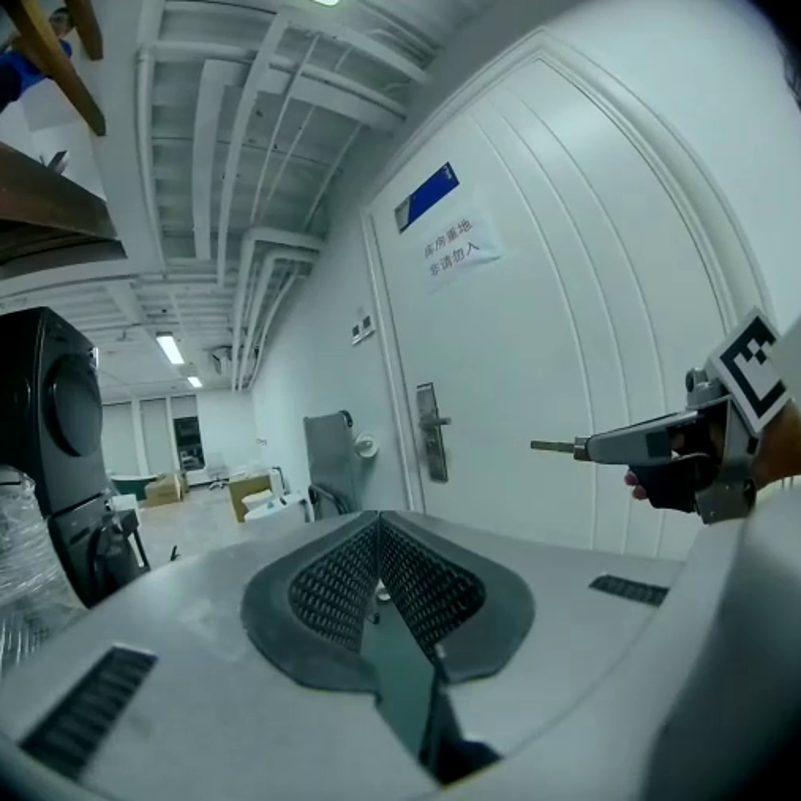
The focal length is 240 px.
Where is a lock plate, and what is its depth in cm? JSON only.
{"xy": [432, 433], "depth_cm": 77.2}
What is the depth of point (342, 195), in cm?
114.3
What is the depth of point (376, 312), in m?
0.99
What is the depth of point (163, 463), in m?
3.59
